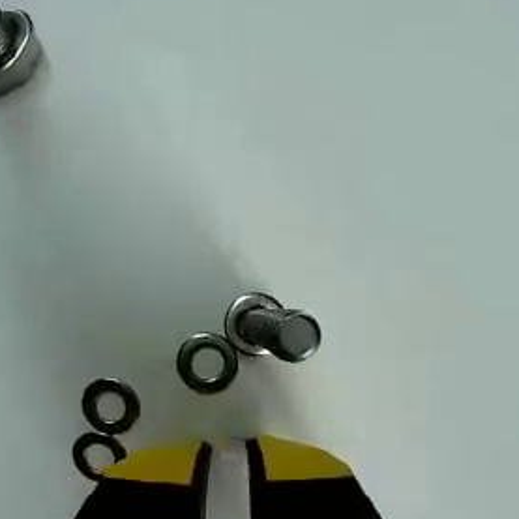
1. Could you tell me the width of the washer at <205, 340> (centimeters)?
1.9
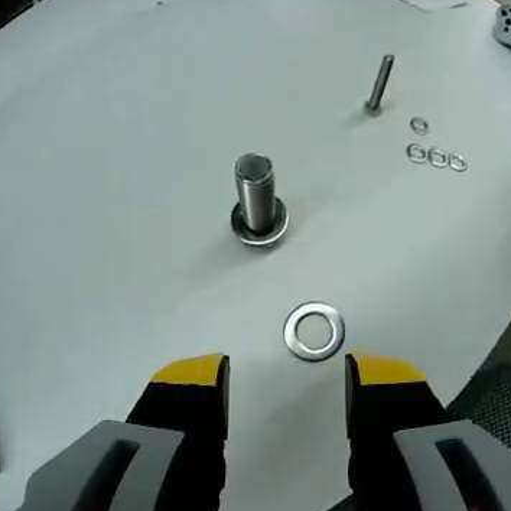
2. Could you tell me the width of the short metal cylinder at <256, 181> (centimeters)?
1.8
